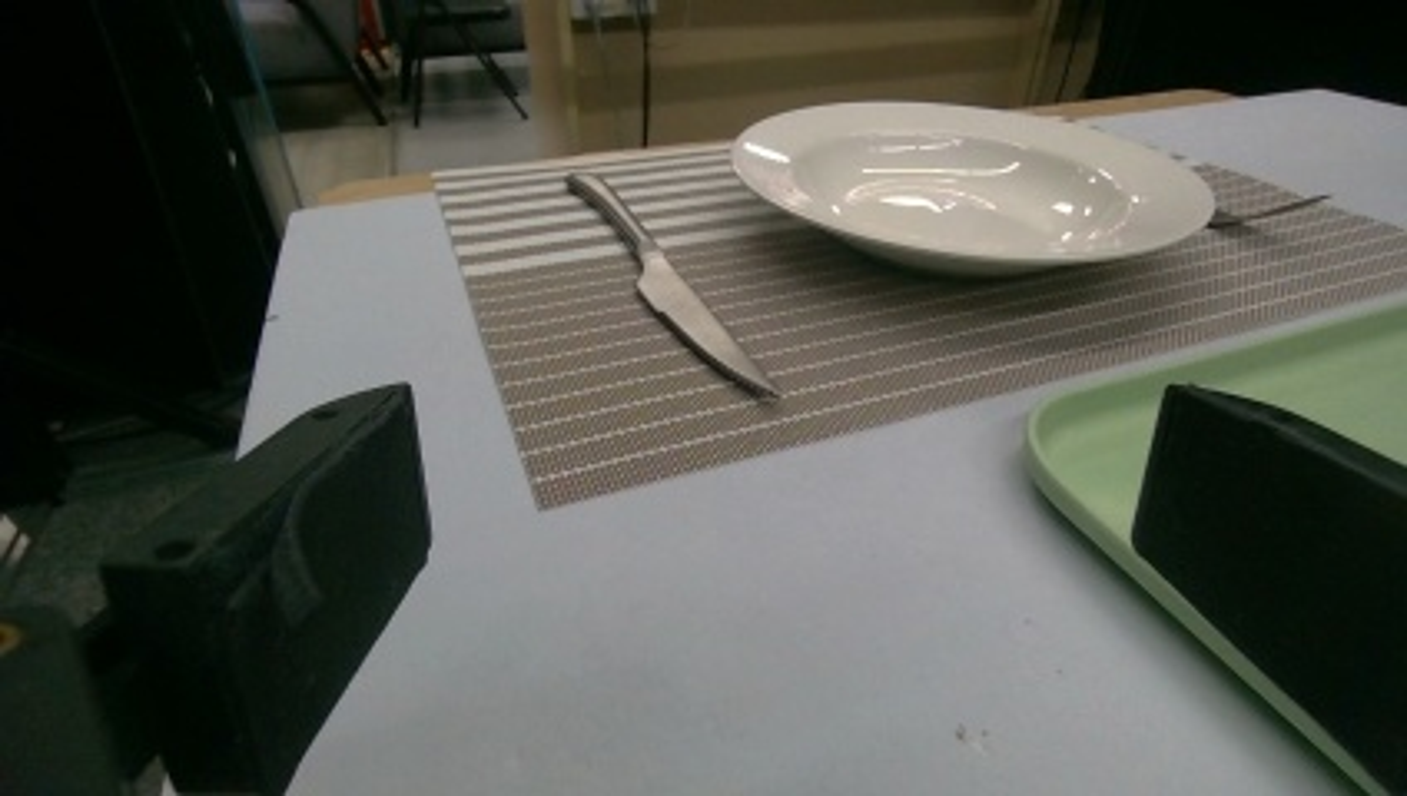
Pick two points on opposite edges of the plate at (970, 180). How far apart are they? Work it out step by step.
Real span ≈ 19.9 cm
Opposite edges: (733, 164), (1208, 217)
Apparent span = √((1208 − 733)² + (217 − 164)²) = 478 px
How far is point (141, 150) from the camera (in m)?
1.025
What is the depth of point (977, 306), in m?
0.298
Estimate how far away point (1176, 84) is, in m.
1.383
